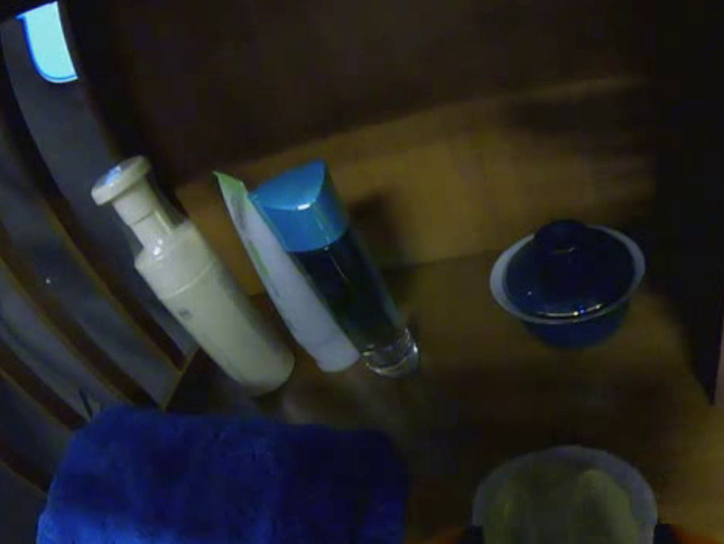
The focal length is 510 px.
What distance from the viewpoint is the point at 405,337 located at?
0.283 metres

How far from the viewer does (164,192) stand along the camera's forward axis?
39.7 centimetres

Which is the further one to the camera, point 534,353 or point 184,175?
point 184,175

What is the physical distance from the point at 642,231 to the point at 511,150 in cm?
10.5

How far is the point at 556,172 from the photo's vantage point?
293mm

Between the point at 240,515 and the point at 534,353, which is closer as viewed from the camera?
the point at 240,515

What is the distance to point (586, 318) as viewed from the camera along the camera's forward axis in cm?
20.5

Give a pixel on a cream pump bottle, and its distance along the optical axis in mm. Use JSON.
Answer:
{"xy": [192, 273], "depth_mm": 277}

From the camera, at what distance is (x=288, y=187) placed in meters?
0.222

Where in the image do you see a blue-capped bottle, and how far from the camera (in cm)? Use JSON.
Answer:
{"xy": [335, 257], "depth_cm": 23.7}

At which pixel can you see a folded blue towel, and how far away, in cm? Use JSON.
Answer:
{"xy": [215, 515], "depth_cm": 18.0}

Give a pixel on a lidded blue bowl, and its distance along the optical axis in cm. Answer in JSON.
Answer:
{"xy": [569, 281], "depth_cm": 21.7}

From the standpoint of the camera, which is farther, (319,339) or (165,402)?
(165,402)

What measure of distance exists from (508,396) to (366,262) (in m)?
0.104

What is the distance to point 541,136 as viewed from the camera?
28.1 centimetres

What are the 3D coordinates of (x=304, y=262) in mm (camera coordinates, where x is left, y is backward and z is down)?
(27, -239, -5)

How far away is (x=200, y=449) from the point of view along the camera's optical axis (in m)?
0.210

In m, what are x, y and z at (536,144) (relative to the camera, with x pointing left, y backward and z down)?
(-0.098, -0.285, -0.090)

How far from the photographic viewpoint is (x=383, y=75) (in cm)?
28.6

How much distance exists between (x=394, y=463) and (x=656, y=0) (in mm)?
292

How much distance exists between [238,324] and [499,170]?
18.9 centimetres
